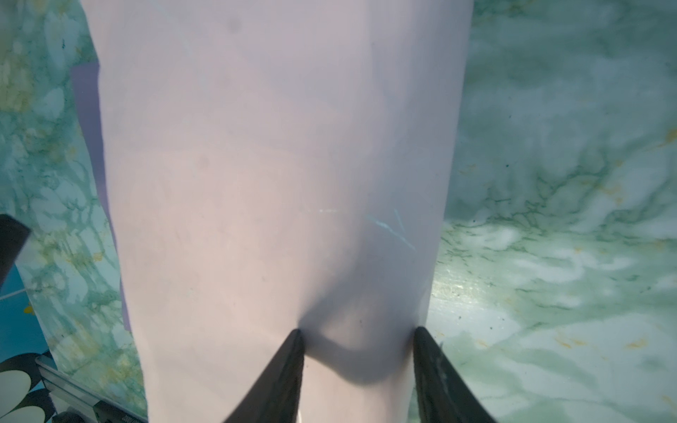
the pink paper at pixel (274, 146) distance to camera ... 7.6cm
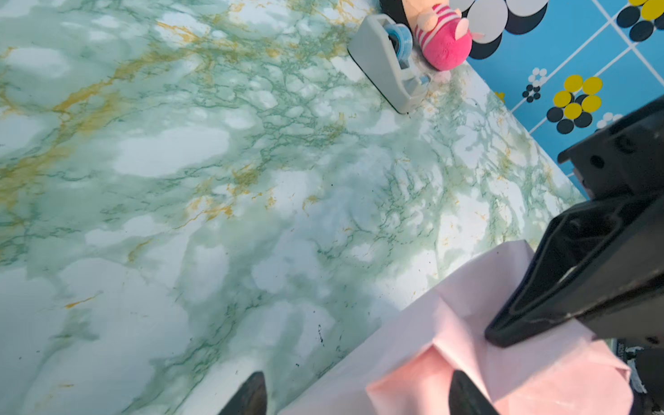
the table at pixel (140, 196) distance to camera ... 22.3cm
